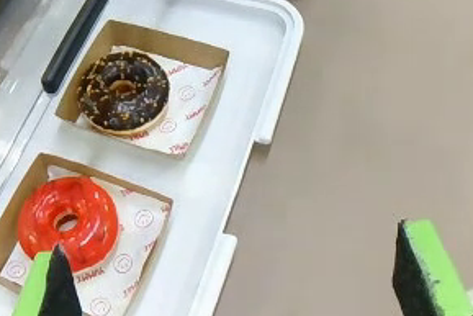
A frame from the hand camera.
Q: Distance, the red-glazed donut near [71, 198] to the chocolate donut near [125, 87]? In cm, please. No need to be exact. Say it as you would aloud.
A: Thirteen centimetres
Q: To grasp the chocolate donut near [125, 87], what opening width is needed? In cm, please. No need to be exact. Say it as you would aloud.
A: Nine centimetres
